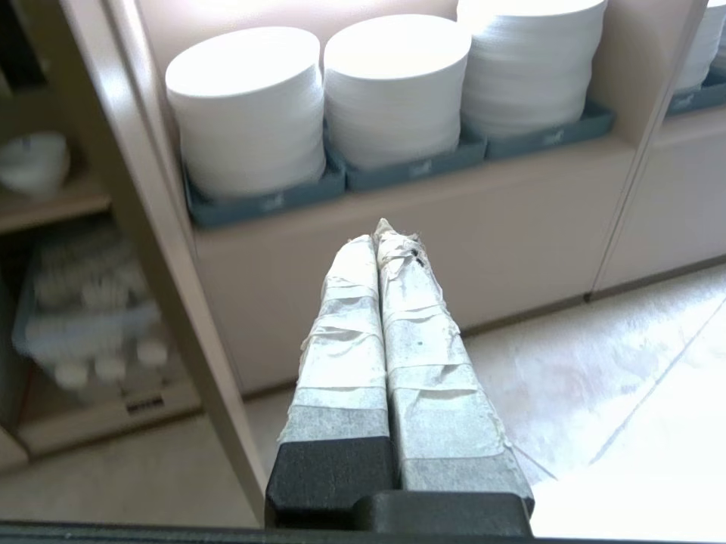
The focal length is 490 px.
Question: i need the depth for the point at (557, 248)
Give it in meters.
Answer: About 1.066 m

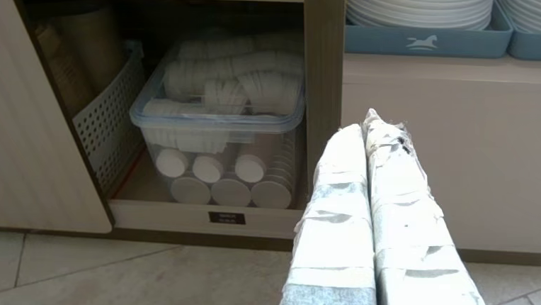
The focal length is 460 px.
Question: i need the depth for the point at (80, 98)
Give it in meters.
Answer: About 0.917 m

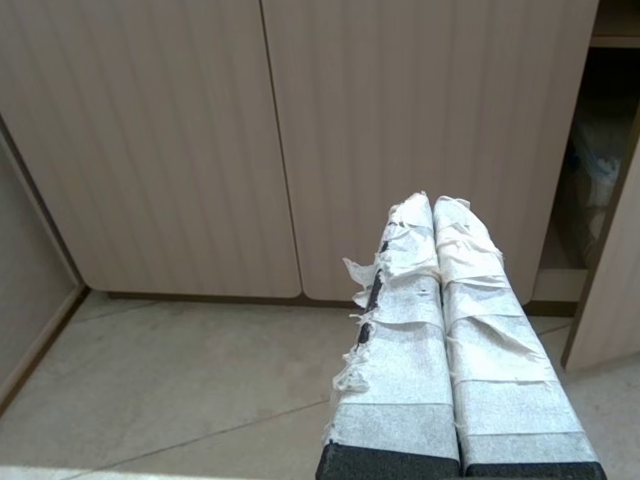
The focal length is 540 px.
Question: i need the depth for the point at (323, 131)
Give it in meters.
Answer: About 0.796 m

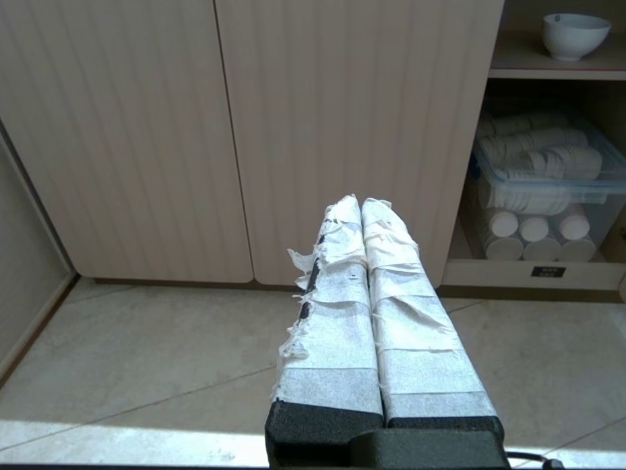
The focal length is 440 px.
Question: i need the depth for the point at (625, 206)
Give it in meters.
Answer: About 0.951 m

